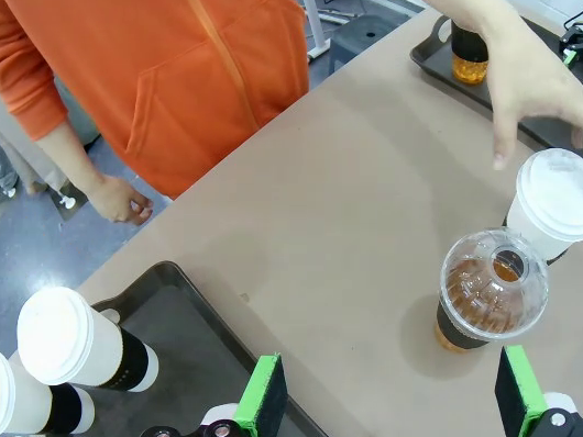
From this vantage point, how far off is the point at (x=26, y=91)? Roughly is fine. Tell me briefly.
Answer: Around 46 cm.
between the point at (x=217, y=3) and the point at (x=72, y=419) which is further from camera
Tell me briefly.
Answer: Probably the point at (x=217, y=3).
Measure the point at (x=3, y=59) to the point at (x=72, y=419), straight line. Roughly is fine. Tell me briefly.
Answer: Approximately 47 cm.
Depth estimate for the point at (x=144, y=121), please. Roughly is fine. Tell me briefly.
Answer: About 51 cm from the camera.
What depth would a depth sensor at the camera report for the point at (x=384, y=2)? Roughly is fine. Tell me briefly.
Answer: Roughly 231 cm.
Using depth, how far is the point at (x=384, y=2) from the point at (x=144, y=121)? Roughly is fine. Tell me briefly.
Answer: roughly 235 cm
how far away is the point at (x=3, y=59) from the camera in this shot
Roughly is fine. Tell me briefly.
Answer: About 41 cm from the camera.
